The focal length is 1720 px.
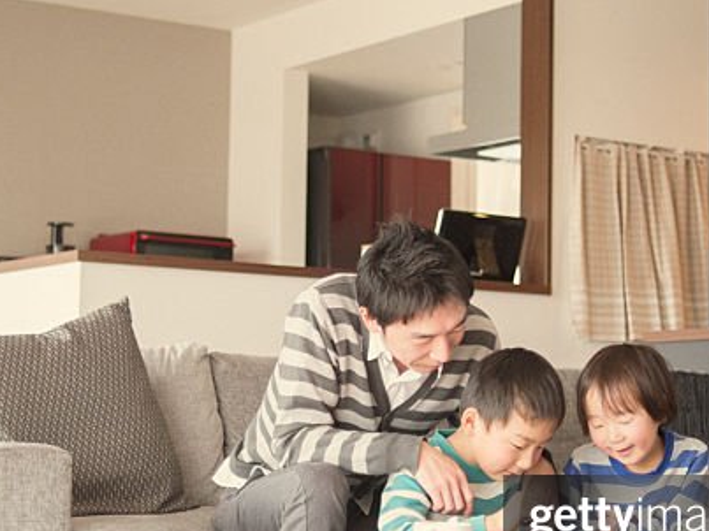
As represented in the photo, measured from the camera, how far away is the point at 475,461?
2.81 metres

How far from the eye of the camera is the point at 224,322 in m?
6.38

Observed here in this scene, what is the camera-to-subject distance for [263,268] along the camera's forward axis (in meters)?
6.51

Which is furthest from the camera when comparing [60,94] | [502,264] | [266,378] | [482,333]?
[60,94]

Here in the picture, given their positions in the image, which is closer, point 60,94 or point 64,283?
point 64,283

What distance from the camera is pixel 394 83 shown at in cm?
927

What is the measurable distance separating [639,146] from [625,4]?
23.7 inches

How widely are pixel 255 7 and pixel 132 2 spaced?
61 cm

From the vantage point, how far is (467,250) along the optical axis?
7065 mm

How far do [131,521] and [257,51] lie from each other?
5.77 meters

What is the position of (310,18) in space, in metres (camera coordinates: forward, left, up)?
(8.51, 0.22, 1.21)

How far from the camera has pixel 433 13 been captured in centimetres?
776

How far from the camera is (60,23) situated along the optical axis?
8478mm

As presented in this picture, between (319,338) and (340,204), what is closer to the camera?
(319,338)

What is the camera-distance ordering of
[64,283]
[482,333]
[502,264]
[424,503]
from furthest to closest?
[502,264]
[64,283]
[482,333]
[424,503]

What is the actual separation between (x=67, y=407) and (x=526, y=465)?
1.17 meters

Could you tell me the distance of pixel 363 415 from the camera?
3218 millimetres

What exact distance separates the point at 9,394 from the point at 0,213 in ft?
15.7

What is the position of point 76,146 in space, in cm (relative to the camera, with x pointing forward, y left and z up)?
(844, 136, 58)

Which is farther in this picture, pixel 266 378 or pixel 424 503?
pixel 266 378

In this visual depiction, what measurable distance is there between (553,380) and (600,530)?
0.28 m

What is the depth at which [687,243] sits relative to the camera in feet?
24.6

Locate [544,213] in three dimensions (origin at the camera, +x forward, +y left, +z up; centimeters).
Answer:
(707, -78, 21)
